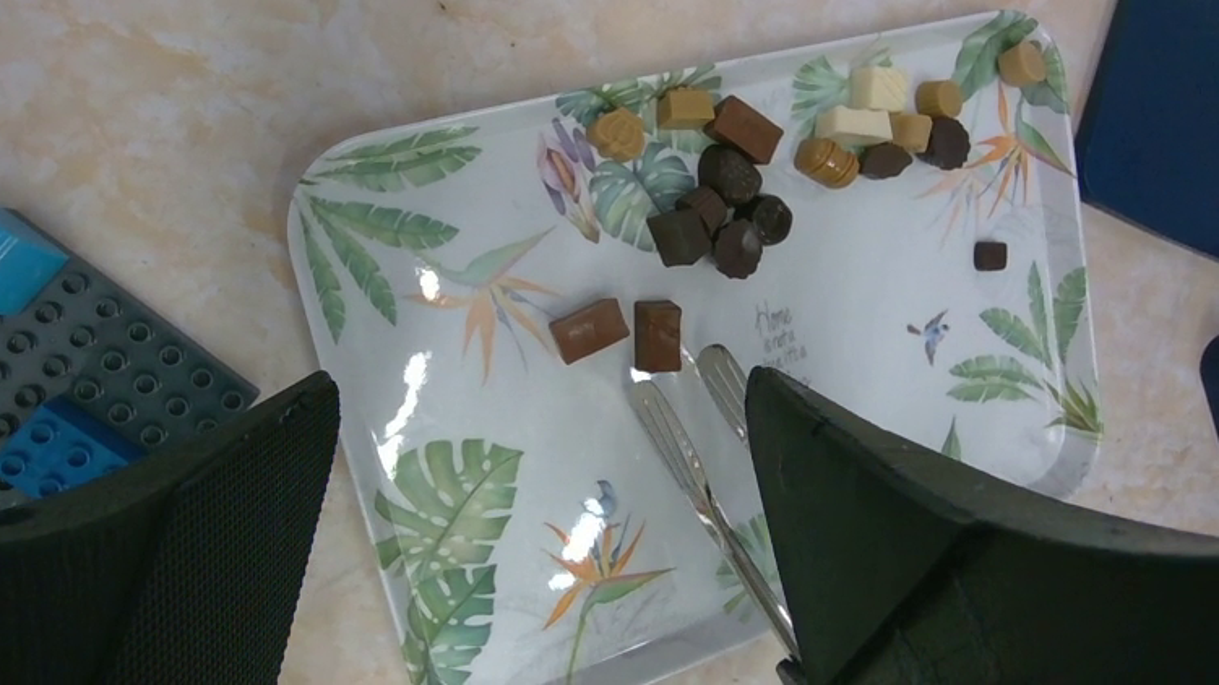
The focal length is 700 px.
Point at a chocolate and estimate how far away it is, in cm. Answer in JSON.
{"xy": [585, 331], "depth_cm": 33.7}
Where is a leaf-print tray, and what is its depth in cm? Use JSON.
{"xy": [466, 229], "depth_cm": 33.7}
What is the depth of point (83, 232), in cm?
29.7
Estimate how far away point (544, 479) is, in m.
0.357
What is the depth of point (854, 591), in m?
0.097
